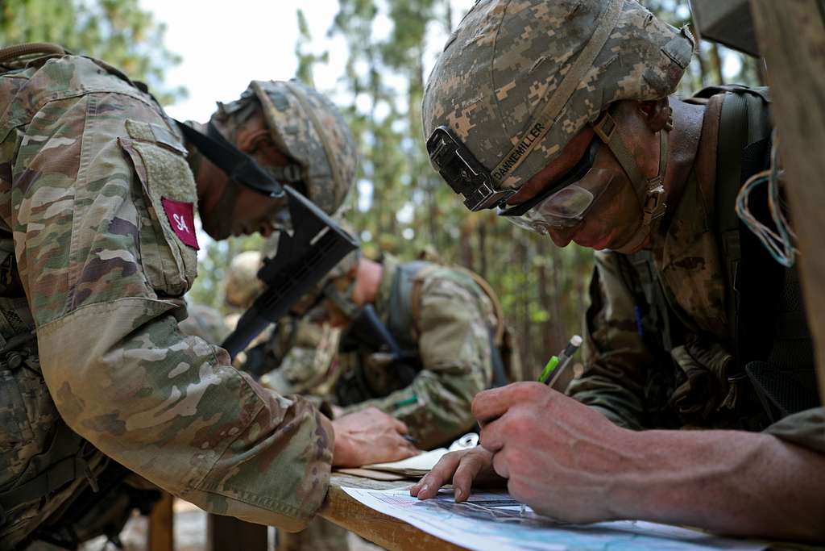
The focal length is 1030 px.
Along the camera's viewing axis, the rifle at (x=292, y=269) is 5 feet out.
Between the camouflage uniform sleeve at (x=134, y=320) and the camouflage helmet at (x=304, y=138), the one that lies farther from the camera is the camouflage helmet.
